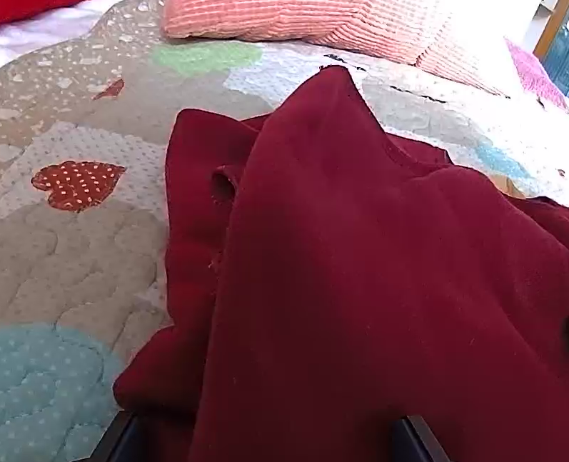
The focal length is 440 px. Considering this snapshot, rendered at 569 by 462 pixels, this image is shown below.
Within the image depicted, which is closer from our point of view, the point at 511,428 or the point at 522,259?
the point at 511,428

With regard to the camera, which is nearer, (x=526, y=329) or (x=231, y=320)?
(x=231, y=320)

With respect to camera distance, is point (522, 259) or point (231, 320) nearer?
point (231, 320)

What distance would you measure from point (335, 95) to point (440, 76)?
349 millimetres

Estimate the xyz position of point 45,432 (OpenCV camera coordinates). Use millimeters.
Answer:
(-71, 57, 106)

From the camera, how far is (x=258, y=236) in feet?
0.397

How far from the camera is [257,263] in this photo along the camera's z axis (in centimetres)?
11.6

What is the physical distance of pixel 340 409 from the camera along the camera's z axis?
10.4 cm

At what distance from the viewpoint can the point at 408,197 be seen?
18.0 cm

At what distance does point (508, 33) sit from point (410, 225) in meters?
2.088

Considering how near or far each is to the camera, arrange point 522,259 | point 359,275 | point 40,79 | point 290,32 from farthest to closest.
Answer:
point 290,32, point 40,79, point 522,259, point 359,275

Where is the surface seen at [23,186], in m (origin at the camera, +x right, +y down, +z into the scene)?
(-0.124, -0.027, 0.185)

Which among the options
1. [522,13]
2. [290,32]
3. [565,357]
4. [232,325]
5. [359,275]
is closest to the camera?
[232,325]

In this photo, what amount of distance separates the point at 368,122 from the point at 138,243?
0.116 metres

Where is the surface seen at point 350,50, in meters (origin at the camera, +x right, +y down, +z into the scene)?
(0.071, -0.197, 0.445)

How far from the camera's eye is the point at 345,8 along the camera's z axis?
0.378 metres

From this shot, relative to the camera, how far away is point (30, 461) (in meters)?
0.098

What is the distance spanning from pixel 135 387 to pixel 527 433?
0.424ft

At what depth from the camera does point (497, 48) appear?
451 millimetres

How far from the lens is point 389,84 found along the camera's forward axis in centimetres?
38.8

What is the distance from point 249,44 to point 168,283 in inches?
11.19

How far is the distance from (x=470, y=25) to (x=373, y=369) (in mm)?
454

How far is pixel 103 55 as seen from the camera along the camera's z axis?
31.5 cm
